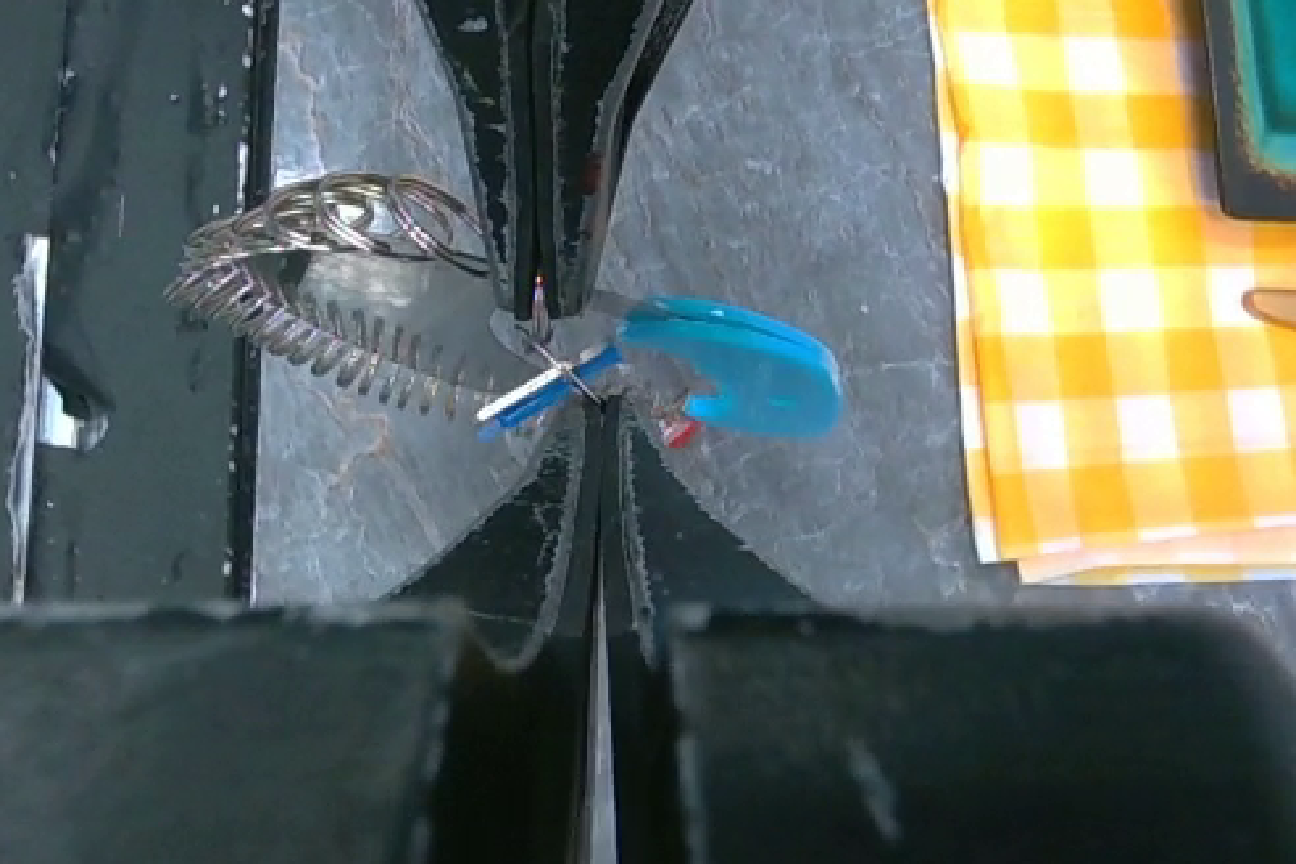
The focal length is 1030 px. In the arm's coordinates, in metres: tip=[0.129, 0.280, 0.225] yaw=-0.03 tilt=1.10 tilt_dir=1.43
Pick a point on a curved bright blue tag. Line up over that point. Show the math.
Curved bright blue tag: pixel (775, 383)
Going straight down, the gripper lands at: (473, 478)
Offset right in the picture ≈ 0.038 m
Offset up in the picture ≈ 0.010 m
Picture right, in the arm's axes = (cos(yaw), sin(yaw)) = (cos(-0.03), sin(-0.03)) = (1.000, -0.030)
Picture up, in the arm's axes = (-sin(yaw), cos(yaw)) = (0.030, 1.000)
Move = offset right * picture right + offset up * picture up = 0.038 * (1.000, -0.030) + 0.010 * (0.030, 1.000) = (0.038, 0.009) m
Target = tip + move = (0.129, 0.280) + (0.038, 0.009) = (0.167, 0.289) m
Length of the move = sqrt(0.038^2 + 0.009^2) = 0.039 m
Lined up before the move (within 0.02 m)? 0.039 >= 0.02, so no
